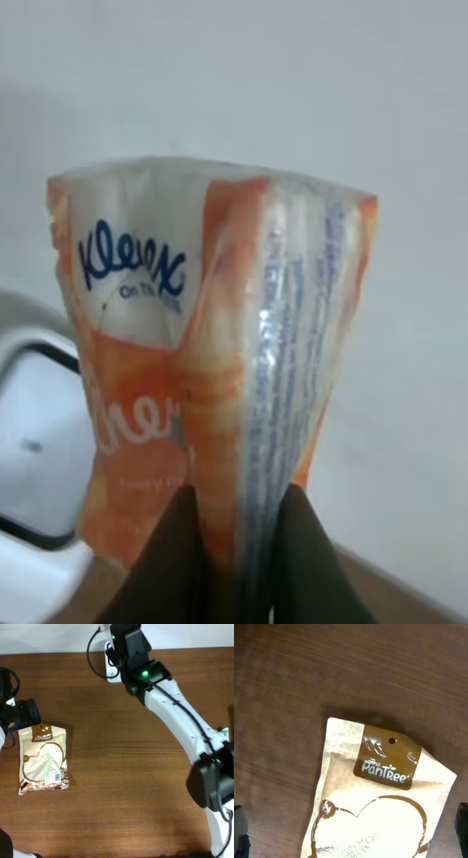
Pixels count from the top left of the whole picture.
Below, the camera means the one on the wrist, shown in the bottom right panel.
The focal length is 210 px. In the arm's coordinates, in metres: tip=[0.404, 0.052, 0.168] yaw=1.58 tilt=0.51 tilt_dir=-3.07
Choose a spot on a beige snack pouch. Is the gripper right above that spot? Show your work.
Beige snack pouch: at (381, 799)
Going straight down, the gripper lands at: (356, 776)
Offset right in the image ≈ 0.030 m
Offset up in the image ≈ -0.026 m
Image right, in the arm's axes = (cos(yaw), sin(yaw)) = (cos(1.58), sin(1.58)) = (-0.009, 1.000)
Image up, in the arm's axes = (-sin(yaw), cos(yaw)) = (-1.000, -0.009)
Move = offset right · image right + offset up · image up = 0.030 · (-0.009, 1.000) + (-0.026) · (-1.000, -0.009) = (0.026, 0.030) m
Target = tip + move = (0.404, 0.052) + (0.026, 0.030) = (0.430, 0.082) m
Length of the move = √(0.026² + 0.030²) = 0.040 m
Lined up (within 0.02 m)? 0.040 ≥ 0.02, so no
